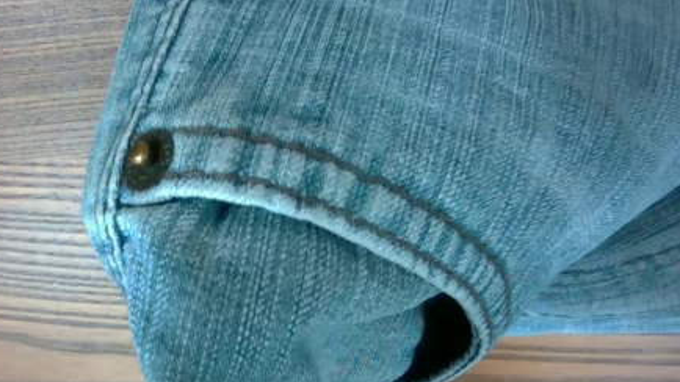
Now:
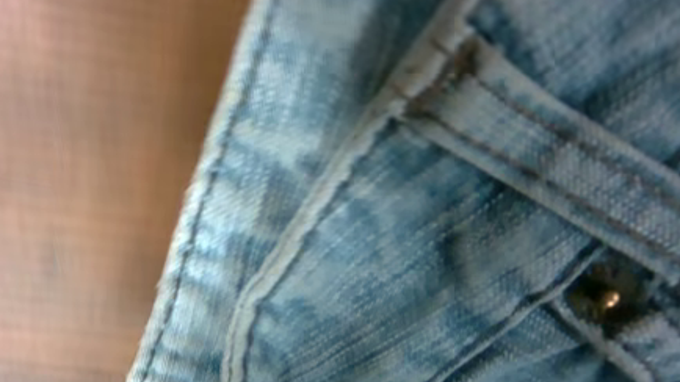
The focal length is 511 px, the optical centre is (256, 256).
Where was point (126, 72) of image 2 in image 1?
out of view
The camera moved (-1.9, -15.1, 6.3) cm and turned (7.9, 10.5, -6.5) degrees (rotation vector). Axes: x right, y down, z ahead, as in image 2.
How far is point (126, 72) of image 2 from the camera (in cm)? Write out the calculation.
In image 1: out of view, so can't triangulate
Estimated depth ≈ 7.3 cm
